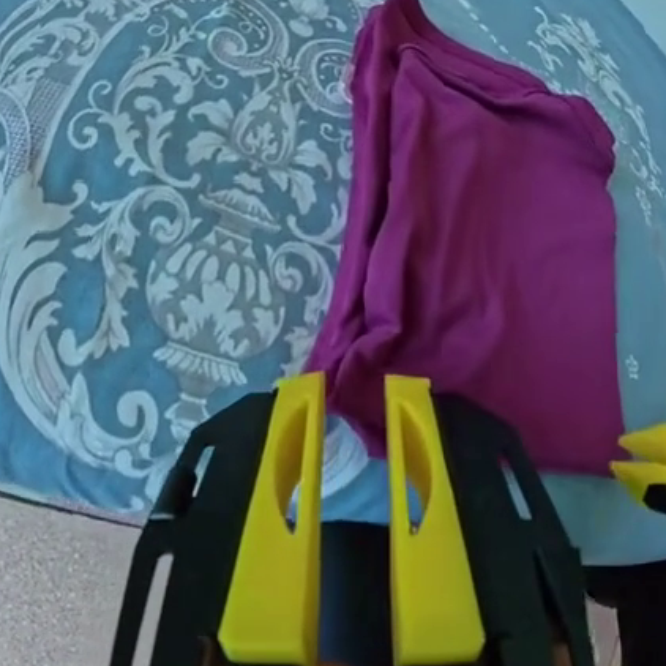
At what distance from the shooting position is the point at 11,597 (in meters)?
0.70

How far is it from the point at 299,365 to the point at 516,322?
20.8 centimetres

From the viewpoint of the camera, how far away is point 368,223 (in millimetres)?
336

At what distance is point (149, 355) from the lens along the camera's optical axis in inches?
10.30

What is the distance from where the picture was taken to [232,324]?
290 millimetres

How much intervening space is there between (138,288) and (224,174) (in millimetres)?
109

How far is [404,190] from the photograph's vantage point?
32.6 cm

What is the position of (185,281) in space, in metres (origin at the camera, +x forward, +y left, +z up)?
(0.285, 0.097, 0.035)

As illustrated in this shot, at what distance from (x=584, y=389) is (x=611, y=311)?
125mm

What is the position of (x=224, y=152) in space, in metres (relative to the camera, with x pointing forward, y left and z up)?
(0.323, 0.082, 0.139)

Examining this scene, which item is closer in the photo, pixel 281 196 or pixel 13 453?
pixel 13 453

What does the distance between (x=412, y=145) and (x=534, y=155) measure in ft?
0.67

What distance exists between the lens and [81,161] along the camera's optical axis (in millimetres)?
272

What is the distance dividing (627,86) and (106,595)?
1.55 m

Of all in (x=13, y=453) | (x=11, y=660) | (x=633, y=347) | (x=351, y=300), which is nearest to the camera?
(x=13, y=453)

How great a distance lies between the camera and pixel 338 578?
0.908ft

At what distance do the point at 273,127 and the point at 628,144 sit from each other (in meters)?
0.67

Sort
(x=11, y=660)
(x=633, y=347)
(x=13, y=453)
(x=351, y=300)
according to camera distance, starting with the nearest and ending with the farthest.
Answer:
1. (x=13, y=453)
2. (x=351, y=300)
3. (x=633, y=347)
4. (x=11, y=660)

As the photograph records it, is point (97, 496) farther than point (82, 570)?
No

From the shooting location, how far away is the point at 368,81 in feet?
1.21

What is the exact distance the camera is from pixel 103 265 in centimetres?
26.4

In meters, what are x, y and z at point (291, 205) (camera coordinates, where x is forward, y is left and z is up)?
(0.336, 0.032, 0.098)

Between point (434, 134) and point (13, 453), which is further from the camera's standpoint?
point (434, 134)
